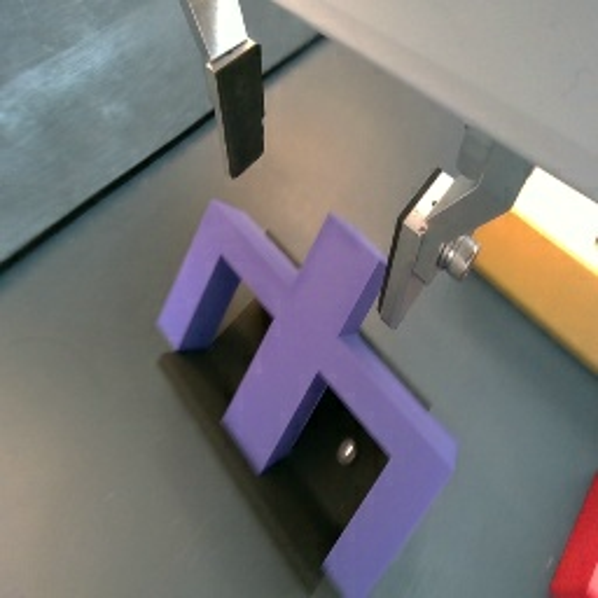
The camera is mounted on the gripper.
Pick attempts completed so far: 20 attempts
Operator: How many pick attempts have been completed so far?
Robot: So far, 20 pick attempts have been completed.
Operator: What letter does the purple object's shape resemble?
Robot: It is shaped like a blocky, angular letter E or M with three prongs.
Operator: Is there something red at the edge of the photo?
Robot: Yes, at the lower right
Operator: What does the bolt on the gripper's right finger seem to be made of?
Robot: Shiny metal
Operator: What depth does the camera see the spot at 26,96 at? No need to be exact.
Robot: 27 centimetres
